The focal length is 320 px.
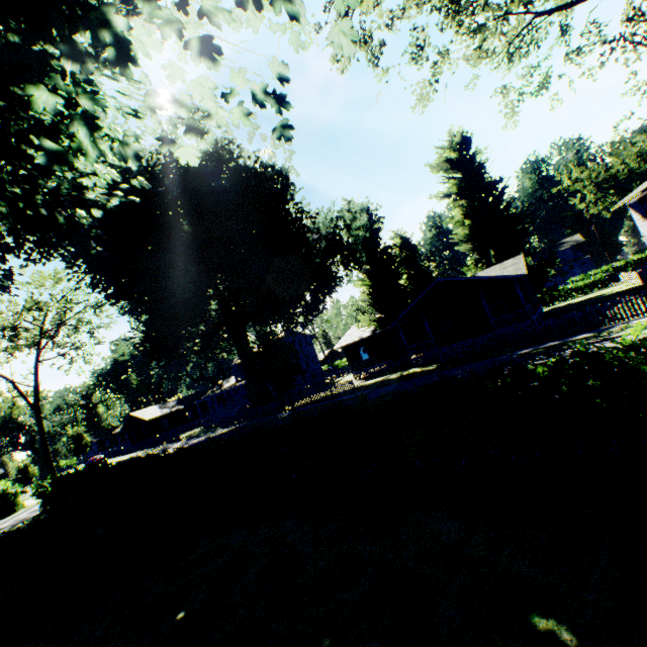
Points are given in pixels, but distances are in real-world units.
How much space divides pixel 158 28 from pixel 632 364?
25.3 feet

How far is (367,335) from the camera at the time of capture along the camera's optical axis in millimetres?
36562

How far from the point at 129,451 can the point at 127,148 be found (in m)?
62.3

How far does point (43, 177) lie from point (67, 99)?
1.95m

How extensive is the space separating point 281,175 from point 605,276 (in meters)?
45.0

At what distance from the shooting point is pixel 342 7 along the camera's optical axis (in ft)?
16.4

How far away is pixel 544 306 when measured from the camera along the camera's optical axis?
45312 mm

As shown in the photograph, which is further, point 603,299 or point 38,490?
point 603,299

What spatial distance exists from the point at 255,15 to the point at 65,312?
39.2m

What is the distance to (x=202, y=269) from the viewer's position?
1133 inches

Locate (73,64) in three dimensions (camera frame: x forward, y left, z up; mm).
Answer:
(4371, 3381, 3504)

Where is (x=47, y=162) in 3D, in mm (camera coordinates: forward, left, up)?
(4586, 3920, 2286)

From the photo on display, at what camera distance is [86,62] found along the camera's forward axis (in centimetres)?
442

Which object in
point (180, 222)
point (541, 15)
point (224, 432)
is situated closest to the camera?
point (541, 15)

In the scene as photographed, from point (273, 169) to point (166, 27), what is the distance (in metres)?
23.6

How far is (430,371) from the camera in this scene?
2428 centimetres

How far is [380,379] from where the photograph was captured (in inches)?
1216

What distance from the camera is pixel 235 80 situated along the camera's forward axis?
5211 millimetres

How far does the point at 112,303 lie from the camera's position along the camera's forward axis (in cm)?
3319

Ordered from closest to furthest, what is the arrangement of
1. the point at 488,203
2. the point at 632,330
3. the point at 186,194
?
1. the point at 632,330
2. the point at 186,194
3. the point at 488,203

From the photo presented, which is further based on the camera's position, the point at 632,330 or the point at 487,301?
the point at 487,301

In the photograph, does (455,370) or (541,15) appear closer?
(541,15)

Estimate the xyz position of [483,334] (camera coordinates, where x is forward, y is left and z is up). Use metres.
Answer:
(27.75, -13.74, -0.91)
